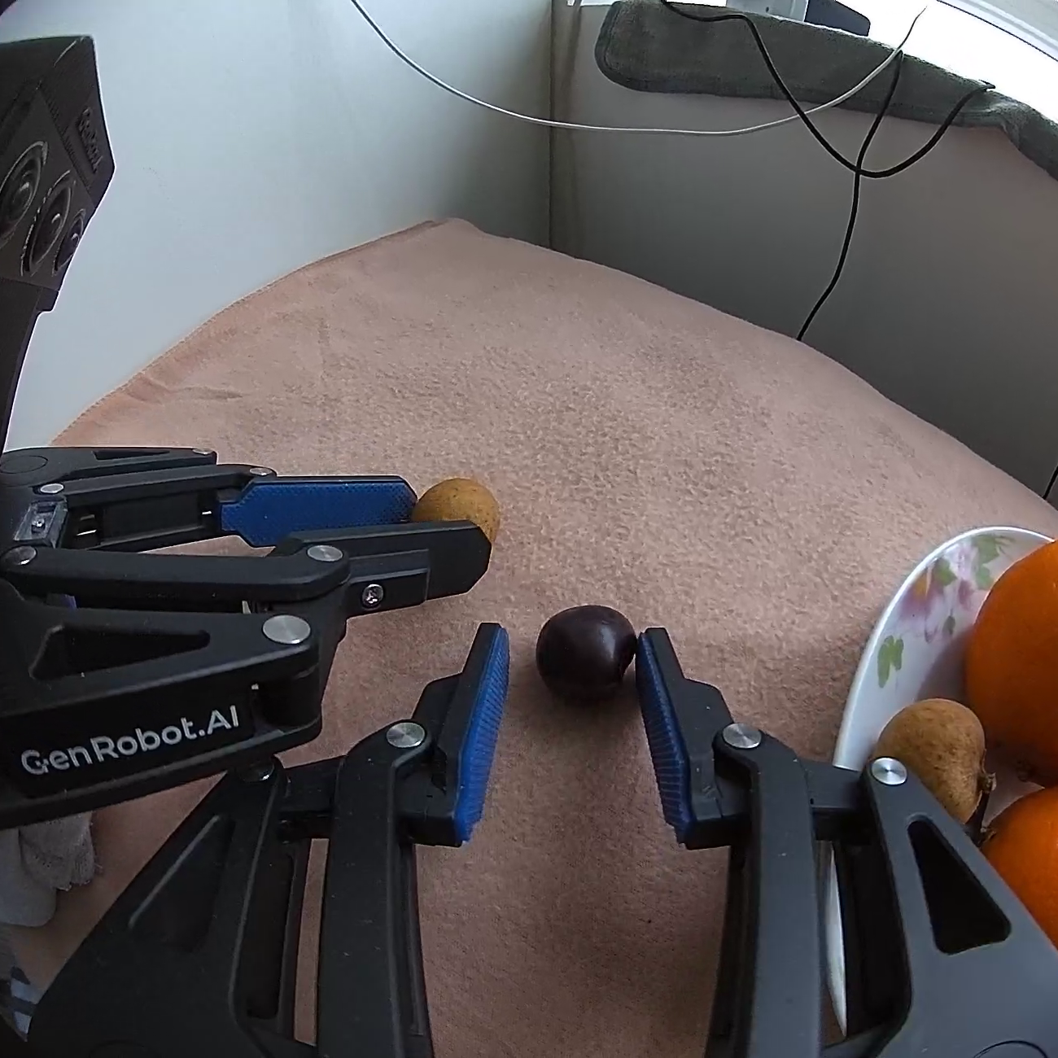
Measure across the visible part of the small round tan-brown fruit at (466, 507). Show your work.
True size ≈ 2.3 cm
Endpoints: (422, 495), (499, 516)
Apparent size = √((499 − 422)² + (516 − 495)²) = 80 px
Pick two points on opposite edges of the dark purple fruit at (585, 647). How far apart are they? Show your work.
True size ≈ 2.3 cm
Endpoints: (585, 605), (585, 700)
Apparent size = 700 − 605 = 95 px
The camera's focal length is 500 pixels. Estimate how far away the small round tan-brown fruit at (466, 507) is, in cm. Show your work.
Depth = focal length × true size ÷ apparent size = 500 × 2.3 ÷ 80 = 14.4 cm
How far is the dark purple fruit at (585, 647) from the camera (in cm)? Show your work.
Depth = focal length × true size ÷ apparent size = 500 × 2.3 ÷ 95 = 12.1 cm
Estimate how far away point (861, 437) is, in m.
0.185
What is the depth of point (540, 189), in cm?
39.9
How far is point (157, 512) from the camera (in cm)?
9.5
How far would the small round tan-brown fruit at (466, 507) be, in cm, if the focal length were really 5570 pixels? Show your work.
Depth = focal length × true size ÷ apparent size = 5570 × 2.3 ÷ 80 = 160.1 cm
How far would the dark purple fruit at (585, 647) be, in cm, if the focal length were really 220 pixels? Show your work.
Depth = focal length × true size ÷ apparent size = 220 × 2.3 ÷ 95 = 5.3 cm
